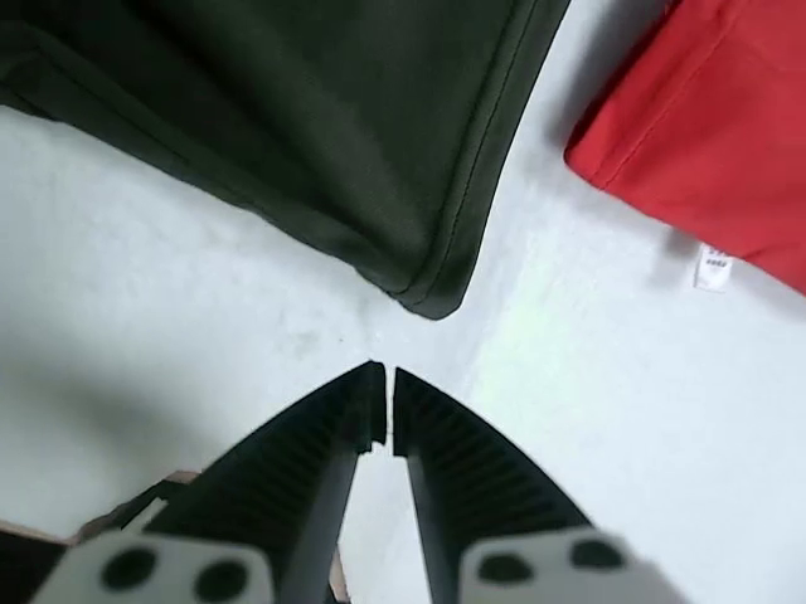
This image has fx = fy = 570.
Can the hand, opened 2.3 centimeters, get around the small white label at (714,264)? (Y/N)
Y
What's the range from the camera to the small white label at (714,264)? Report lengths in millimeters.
Around 212 millimeters.
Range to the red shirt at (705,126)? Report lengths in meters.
Its depth is about 0.181 meters.
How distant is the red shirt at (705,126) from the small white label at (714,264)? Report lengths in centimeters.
About 5.5 centimeters, straight-line.
